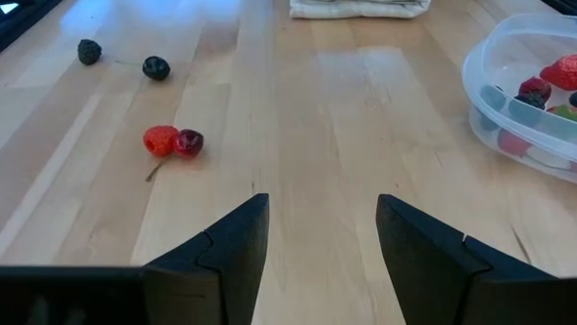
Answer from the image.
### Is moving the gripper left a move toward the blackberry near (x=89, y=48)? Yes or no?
Yes.

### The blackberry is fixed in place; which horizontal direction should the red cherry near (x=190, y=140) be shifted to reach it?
left

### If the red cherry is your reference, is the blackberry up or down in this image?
up

